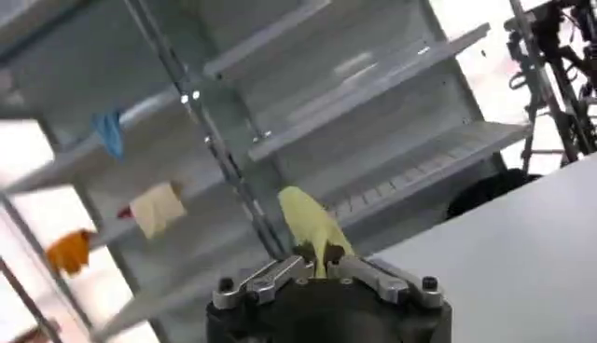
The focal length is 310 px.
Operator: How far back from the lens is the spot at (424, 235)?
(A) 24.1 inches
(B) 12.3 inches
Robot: A
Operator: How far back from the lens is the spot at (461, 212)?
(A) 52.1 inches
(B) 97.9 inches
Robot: A
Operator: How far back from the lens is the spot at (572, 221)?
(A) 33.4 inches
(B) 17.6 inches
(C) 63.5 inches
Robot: B
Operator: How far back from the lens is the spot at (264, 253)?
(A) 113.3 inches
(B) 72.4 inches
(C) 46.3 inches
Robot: C
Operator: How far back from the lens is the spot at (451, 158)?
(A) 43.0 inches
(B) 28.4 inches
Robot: A
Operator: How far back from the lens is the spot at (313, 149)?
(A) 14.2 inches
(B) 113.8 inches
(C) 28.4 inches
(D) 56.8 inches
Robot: D
